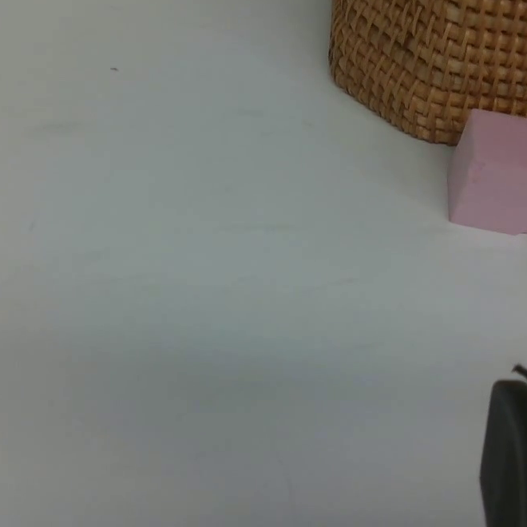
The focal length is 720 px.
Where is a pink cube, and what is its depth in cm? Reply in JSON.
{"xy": [505, 161], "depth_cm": 27.9}
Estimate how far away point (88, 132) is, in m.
0.320
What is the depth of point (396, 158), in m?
0.336
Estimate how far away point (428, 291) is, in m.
0.283
